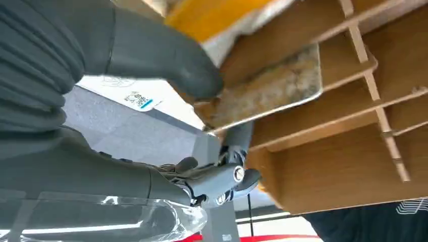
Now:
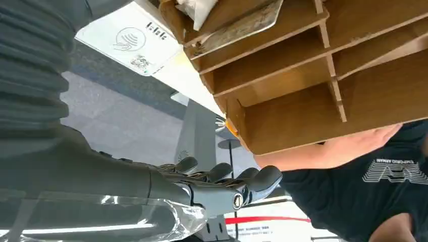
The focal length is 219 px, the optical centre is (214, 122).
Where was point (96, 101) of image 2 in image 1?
[110, 117]
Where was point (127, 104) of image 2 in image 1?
[140, 120]
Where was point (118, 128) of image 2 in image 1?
[132, 142]
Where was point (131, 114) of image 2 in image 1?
[144, 129]
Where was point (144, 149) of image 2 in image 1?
[158, 163]
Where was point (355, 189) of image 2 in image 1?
[387, 222]
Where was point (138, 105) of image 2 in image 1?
[151, 120]
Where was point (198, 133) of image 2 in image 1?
[211, 150]
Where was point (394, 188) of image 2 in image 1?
out of view
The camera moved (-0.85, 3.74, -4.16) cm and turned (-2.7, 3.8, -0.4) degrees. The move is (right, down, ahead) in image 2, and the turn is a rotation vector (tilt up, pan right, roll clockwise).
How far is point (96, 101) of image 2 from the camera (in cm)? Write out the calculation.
Match in image 1: (110, 117)
Lens distortion: small
Without the rotation = (110, 117) rotated by (2.7, -3.8, 0.4) degrees = (91, 105)
Disparity in x = 91 - 96 = -5 px, too small to triangulate
Depth by eye ≈ 171.1 cm
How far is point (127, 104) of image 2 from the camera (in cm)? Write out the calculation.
Match in image 1: (140, 120)
Lens distortion: small
Without the rotation = (140, 120) rotated by (2.7, -3.8, 0.4) degrees = (123, 109)
Disparity in y = 109 - 104 = 5 px, too small to triangulate
Depth by eye ≈ 179.7 cm
